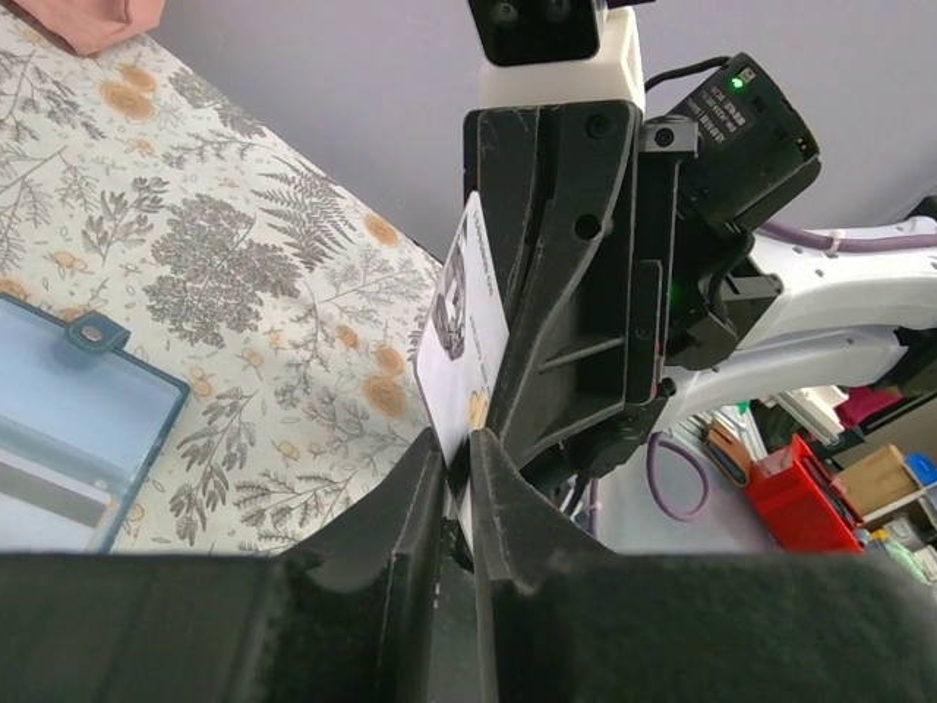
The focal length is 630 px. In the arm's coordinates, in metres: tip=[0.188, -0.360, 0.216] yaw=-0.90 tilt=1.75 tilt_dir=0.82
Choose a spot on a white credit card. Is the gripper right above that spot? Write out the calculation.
White credit card: at (461, 347)
Going straight down, the gripper lands at: (457, 437)
Offset right in the picture ≈ -0.011 m
Offset up in the picture ≈ 0.009 m
Picture right, in the arm's axes = (cos(yaw), sin(yaw)) = (cos(-0.90), sin(-0.90)) = (0.622, -0.783)
Picture up, in the arm's axes = (-sin(yaw), cos(yaw)) = (0.783, 0.622)
Move = offset right × picture right + offset up × picture up = -0.011 × (0.622, -0.783) + 0.009 × (0.783, 0.622) = (0.000, 0.014) m
Target = tip + move = (0.188, -0.360) + (0.000, 0.014) = (0.188, -0.346) m
Length of the move = √(0.000² + 0.014²) = 0.014 m
Lined up (within 0.02 m)? 0.014 < 0.02, so yes
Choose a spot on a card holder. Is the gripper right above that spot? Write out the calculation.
Card holder: at (0, 454)
Going straight down, the gripper lands at: (457, 437)
Offset right in the picture ≈ -0.098 m
Offset up in the picture ≈ 0.078 m, after correcting for the viewing angle (in raw pixels, the point is below the landing spot)
Picture right, in the arm's axes = (cos(yaw), sin(yaw)) = (cos(-0.90), sin(-0.90)) = (0.622, -0.783)
Picture up, in the arm's axes = (-sin(yaw), cos(yaw)) = (0.783, 0.622)
Move = offset right × picture right + offset up × picture up = -0.098 × (0.622, -0.783) + 0.078 × (0.783, 0.622) = (0.000, 0.125) m
Target = tip + move = (0.188, -0.360) + (0.000, 0.125) = (0.188, -0.235) m
Length of the move = √(0.000² + 0.125²) = 0.125 m
Lined up (within 0.02 m)? 0.125 ≥ 0.02, so no
